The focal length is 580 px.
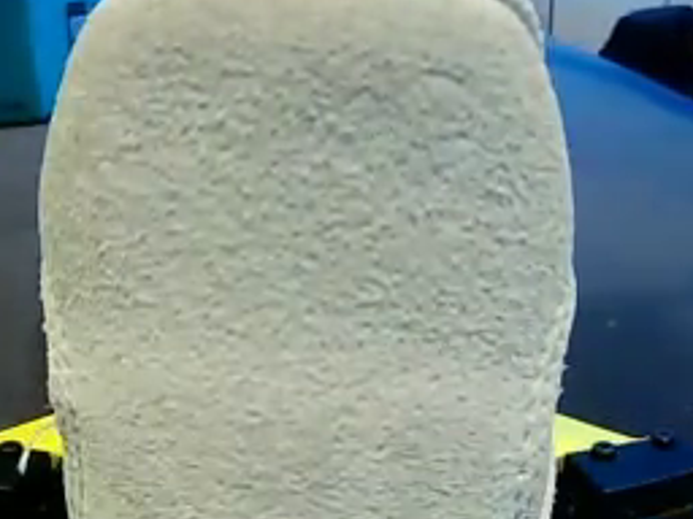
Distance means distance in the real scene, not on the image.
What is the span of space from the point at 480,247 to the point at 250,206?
2.1 cm

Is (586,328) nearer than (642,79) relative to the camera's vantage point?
Yes

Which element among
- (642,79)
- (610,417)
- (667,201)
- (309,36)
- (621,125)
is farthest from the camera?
(642,79)

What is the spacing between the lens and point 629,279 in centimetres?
22.5

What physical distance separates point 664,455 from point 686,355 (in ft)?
0.438

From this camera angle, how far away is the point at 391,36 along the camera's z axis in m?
0.048

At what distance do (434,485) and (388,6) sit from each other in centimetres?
4.5

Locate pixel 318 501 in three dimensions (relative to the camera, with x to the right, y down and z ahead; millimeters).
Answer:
(-2, 23, 52)

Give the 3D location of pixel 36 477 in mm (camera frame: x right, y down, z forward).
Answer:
(-42, 32, 67)

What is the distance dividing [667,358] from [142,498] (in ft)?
0.608

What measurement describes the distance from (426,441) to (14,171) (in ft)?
1.249

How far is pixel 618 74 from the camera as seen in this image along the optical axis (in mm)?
615

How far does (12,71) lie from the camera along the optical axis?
0.415m

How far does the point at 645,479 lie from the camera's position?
0.065m

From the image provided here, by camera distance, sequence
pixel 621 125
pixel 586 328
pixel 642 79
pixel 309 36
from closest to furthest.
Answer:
pixel 309 36, pixel 586 328, pixel 621 125, pixel 642 79

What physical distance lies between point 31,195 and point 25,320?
0.464ft

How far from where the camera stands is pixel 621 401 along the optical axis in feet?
0.538

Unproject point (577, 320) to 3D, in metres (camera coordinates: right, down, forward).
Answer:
(0.087, 0.024, 0.203)

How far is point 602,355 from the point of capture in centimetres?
18.4

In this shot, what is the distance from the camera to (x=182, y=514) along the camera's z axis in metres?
0.051

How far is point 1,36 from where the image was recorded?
1.301ft

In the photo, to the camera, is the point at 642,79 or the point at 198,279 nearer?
the point at 198,279

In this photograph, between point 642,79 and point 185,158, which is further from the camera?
point 642,79
